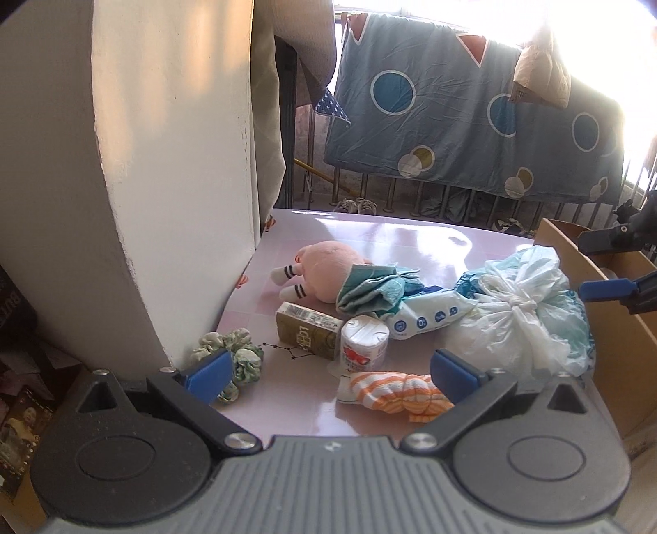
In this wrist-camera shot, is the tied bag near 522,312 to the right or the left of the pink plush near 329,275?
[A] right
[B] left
A
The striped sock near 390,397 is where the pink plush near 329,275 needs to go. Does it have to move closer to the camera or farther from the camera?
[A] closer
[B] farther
A
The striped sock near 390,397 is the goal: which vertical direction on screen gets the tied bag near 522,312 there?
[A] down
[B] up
A
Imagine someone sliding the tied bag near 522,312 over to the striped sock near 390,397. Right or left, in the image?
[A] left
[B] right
A
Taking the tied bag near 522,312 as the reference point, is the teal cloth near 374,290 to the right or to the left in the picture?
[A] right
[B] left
B
